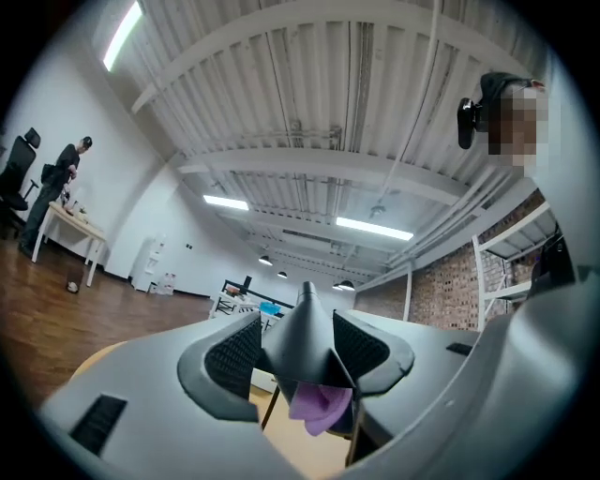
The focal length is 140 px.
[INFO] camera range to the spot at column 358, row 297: 5.08 m
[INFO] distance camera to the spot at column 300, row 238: 3.95 m
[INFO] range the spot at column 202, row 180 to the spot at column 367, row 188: 3.77 m
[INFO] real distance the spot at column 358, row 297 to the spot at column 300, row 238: 3.47 m
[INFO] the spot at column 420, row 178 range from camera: 1.32 m
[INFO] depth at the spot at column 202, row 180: 3.07 m
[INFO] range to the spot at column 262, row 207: 3.59 m
